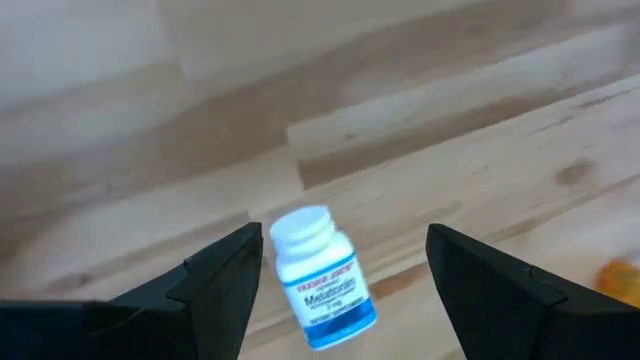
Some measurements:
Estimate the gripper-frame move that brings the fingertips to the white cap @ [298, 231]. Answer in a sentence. The gripper should go 2.5 cm left, 4.2 cm down and 8.2 cm forward.
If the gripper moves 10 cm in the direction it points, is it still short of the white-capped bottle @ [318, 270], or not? No.
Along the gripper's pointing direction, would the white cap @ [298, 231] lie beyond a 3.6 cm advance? Yes.
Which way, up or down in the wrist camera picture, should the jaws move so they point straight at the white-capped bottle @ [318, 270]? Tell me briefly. Down, as the camera sees it.
